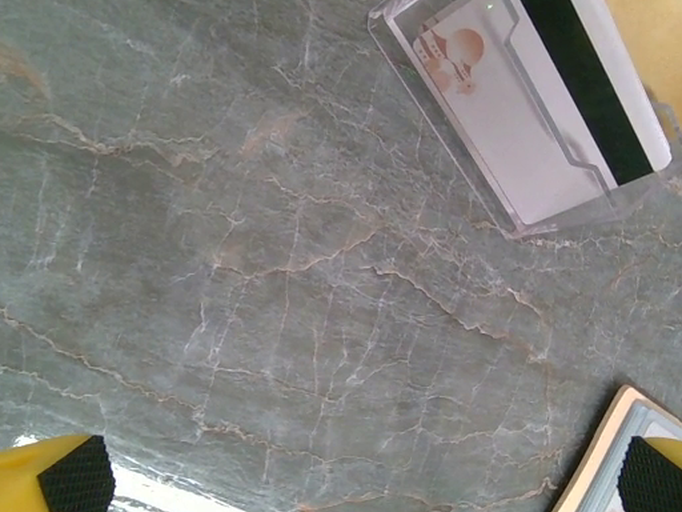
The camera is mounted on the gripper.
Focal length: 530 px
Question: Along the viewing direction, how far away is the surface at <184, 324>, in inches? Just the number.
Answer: 6.9

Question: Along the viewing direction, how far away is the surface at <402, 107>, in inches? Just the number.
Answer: 7.6

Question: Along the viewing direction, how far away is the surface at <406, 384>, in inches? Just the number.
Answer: 8.3

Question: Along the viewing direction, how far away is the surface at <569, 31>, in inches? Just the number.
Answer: 6.6

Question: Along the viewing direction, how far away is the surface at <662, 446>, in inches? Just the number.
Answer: 3.2

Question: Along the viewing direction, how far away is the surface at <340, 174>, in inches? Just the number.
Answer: 7.4

